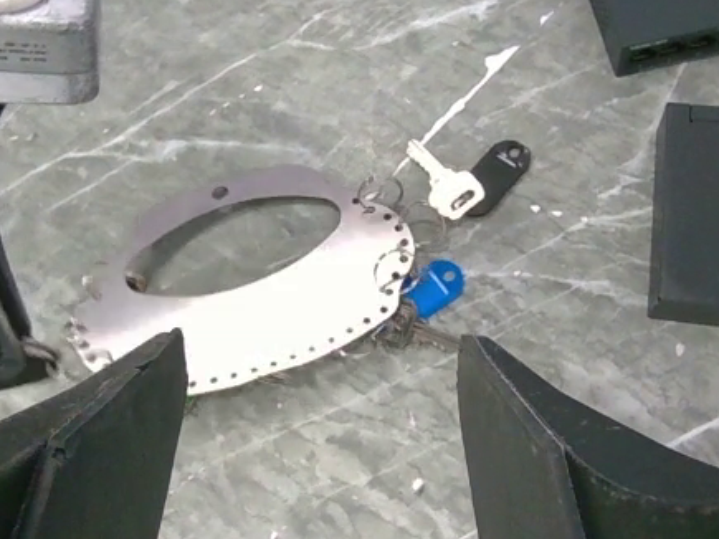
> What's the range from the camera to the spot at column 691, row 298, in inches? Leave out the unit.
12.0
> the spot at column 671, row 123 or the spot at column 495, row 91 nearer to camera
spot at column 671, row 123
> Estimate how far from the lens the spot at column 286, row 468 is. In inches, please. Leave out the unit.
13.1
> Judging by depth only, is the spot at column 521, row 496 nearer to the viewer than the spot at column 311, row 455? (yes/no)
Yes
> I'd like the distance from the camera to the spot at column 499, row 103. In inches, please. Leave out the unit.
15.1
